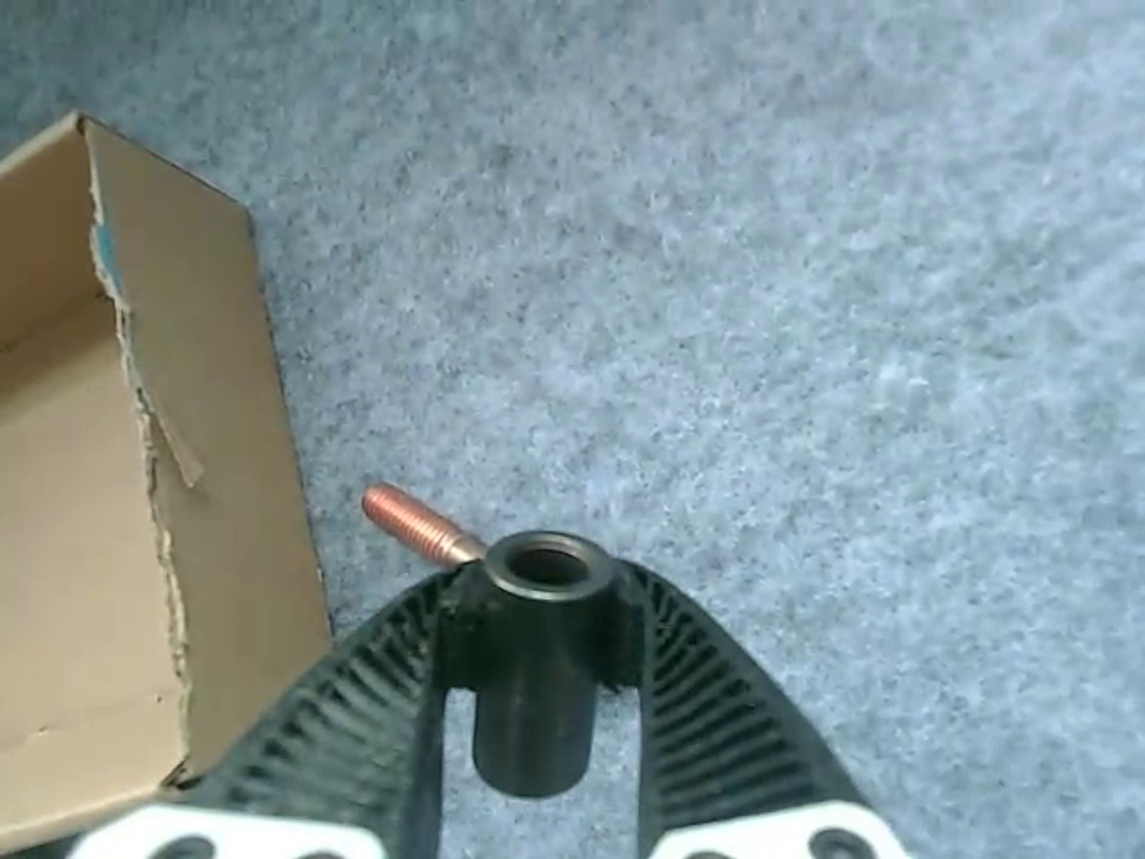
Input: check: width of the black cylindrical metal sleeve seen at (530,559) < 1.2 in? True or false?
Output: True
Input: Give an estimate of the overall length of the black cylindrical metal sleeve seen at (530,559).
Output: Roughly 1.5 in at its longest.
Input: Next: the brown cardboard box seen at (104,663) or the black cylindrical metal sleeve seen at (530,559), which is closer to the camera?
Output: The black cylindrical metal sleeve, it seems.
